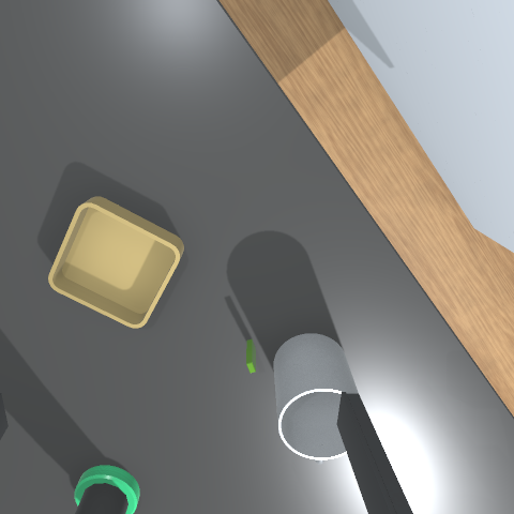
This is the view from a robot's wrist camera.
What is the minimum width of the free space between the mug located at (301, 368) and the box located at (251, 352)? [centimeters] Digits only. 3
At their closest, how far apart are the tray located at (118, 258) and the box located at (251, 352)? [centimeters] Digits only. 12
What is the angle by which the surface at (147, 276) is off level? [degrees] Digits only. 0
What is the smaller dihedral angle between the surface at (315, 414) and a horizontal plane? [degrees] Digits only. 90
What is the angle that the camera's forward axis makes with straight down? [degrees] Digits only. 20
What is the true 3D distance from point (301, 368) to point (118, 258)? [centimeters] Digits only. 24
